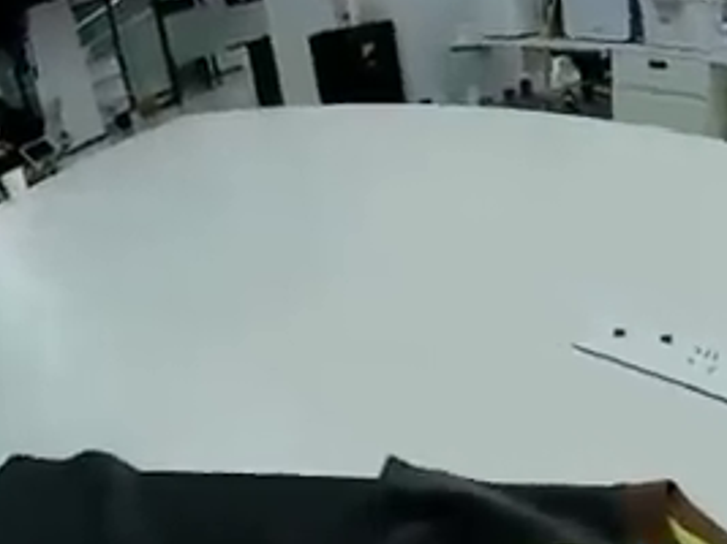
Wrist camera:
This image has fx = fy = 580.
Seen from the camera, the surface at (x=349, y=474) lies at a depth of 297 mm.
The distance between the lens and the surface at (x=230, y=398) is 379 mm.
The distance from the surface at (x=132, y=88) to the surface at (x=603, y=148) is 5595 mm.
The distance of the surface at (x=535, y=80) from the surface at (x=230, y=398) is about 2751 mm.
